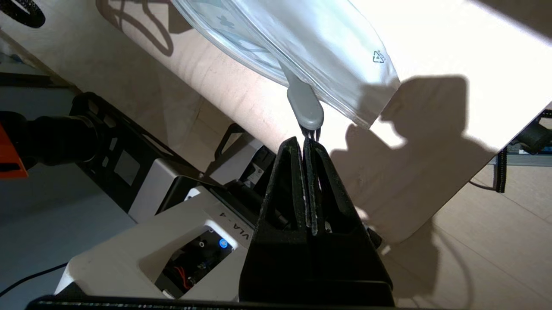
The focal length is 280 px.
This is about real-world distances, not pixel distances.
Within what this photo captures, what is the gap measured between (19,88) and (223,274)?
1.624 metres

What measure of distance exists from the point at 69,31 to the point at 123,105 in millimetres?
551

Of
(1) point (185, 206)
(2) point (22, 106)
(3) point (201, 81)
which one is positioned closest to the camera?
(3) point (201, 81)

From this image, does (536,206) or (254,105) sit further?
(536,206)

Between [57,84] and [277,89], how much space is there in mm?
1818

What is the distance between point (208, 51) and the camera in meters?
0.303

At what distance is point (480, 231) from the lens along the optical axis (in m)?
0.898

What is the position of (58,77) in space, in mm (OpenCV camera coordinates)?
(-1272, -463, 1650)

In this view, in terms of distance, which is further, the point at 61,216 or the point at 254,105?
the point at 61,216

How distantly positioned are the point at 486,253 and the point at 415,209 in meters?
0.921

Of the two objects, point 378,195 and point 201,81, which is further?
point 201,81

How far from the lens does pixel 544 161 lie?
760mm

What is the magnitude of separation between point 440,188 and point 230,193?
363 mm

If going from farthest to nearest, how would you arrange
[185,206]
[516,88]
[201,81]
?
[185,206], [201,81], [516,88]

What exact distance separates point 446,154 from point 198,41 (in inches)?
10.62

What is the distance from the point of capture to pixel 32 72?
1537mm

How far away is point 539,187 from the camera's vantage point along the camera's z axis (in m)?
0.807

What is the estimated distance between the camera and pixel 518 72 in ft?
0.658

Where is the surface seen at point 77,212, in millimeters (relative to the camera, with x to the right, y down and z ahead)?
(-721, 209, 1026)

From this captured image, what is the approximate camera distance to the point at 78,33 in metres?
1.513

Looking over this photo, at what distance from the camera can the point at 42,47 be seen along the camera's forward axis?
1.673m

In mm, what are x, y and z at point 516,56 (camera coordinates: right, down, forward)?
(179, -73, 199)

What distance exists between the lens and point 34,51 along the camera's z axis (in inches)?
67.58
